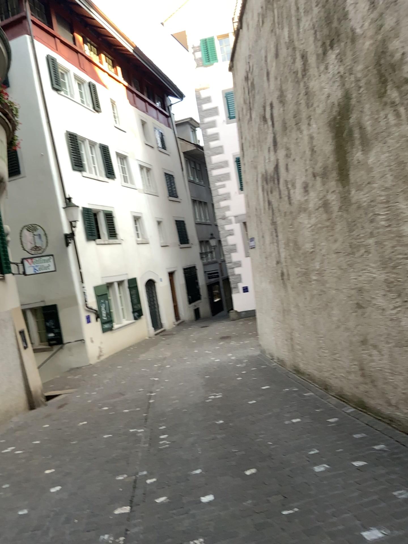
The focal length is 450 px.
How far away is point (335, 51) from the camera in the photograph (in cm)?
398

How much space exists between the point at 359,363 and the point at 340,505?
1.75 metres

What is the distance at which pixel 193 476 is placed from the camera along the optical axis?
3736 millimetres

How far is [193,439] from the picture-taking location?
4719 mm

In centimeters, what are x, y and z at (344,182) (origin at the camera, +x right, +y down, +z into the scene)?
(128, -75, 410)

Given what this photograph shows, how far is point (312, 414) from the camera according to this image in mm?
4766

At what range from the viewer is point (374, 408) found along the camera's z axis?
4.04 metres

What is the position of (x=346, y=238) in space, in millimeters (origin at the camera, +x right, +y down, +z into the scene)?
(1342, -263, 4234)

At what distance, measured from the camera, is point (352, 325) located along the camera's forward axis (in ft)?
14.1

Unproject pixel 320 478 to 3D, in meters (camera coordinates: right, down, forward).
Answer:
(0.83, 1.49, 3.17)

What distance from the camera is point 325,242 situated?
15.9 feet

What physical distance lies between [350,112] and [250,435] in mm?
3144

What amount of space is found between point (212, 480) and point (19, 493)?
5.93ft

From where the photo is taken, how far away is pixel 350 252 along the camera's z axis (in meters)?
4.17

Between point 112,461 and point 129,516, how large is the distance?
1.41m

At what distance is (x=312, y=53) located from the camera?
4645mm
